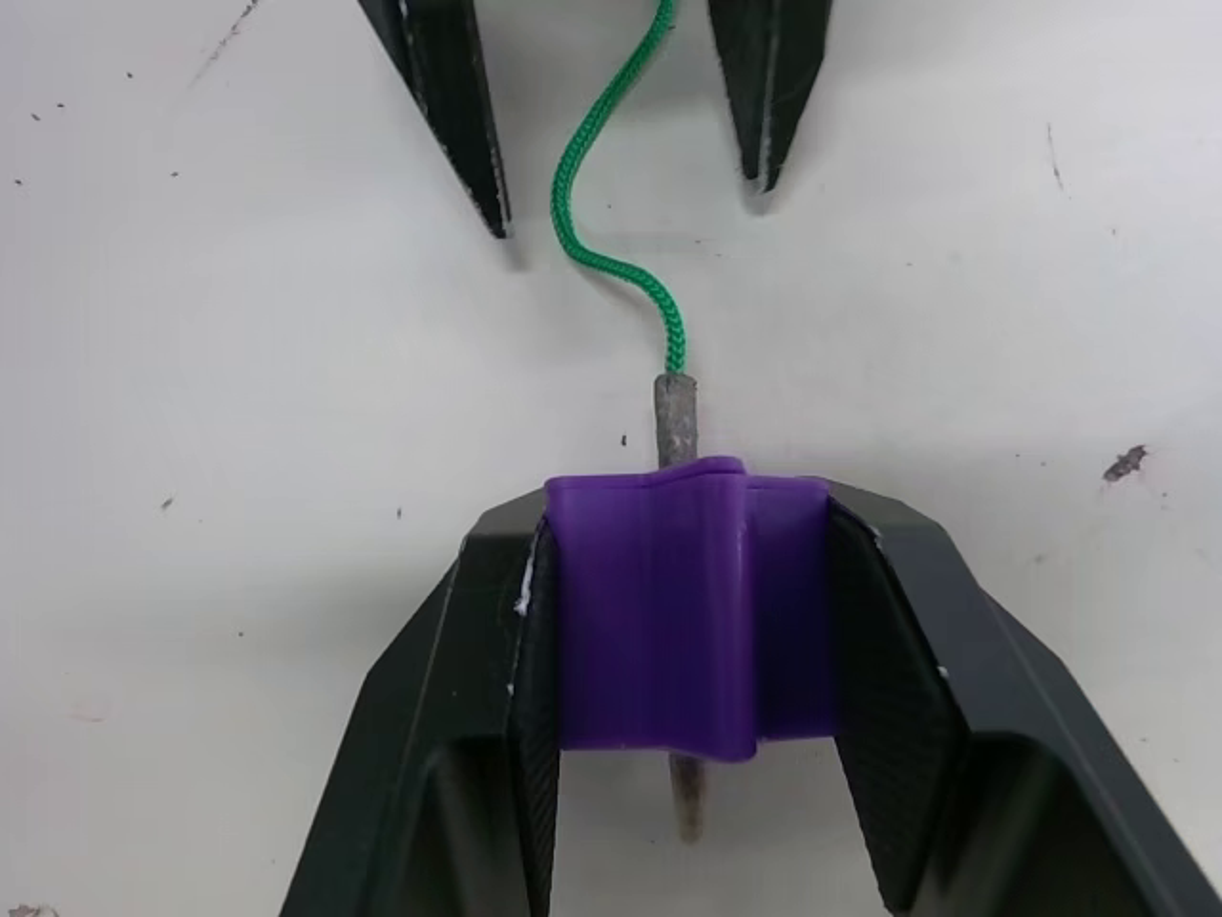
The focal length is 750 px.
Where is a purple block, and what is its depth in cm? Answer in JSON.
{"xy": [694, 606], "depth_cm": 7.5}
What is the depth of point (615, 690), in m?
0.079
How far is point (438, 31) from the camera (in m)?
0.090
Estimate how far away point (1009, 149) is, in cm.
11.4
